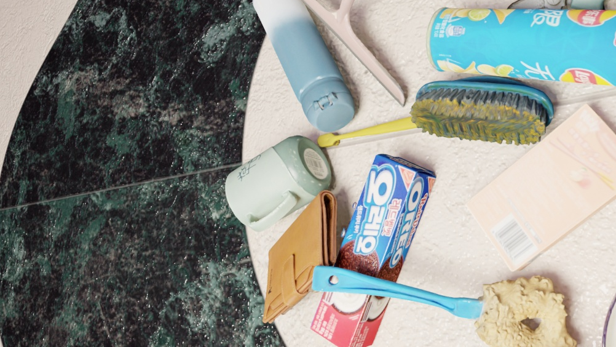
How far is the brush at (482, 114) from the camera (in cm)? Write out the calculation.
Edges: (414, 101), (554, 114)
Real size across the line of sight ≈ 14.3 cm
Apparent size = √((554 - 414)² + (114 - 101)²) = 141 px
Focal length ≈ 560 px
Depth = focal length × real size / apparent size = 560 × 14.3 / 141 = 56.8 cm
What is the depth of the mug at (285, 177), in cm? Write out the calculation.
Edges: (232, 211), (325, 154)
Real size across the line of sight ≈ 13.0 cm
Apparent size = √((325 - 232)² + (211 - 154)²) = 109 px
Depth = focal length × real size / apparent size = 560 × 13.0 / 109 = 66.8 cm
